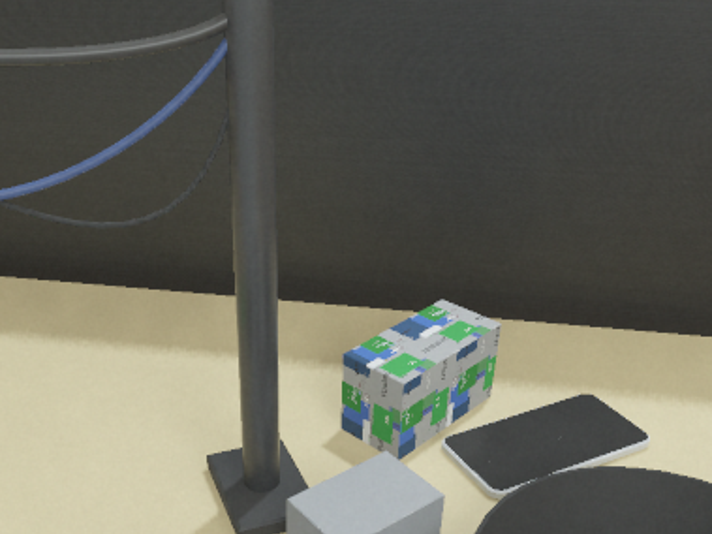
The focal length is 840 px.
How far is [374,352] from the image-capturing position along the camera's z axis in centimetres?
66.2

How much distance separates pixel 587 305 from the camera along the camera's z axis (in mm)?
890

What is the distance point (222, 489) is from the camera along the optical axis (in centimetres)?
59.7

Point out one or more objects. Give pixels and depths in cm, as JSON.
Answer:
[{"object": "box", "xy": [417, 376], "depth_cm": 63.7}, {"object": "phone", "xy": [543, 442], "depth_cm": 67.5}]

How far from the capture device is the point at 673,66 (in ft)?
2.571

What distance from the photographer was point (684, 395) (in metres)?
0.759

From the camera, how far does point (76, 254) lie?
936 millimetres

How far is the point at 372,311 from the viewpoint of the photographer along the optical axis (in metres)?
0.878

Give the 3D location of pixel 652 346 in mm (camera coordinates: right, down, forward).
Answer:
(282, 80, 833)

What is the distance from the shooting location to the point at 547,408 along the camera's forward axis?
717 mm
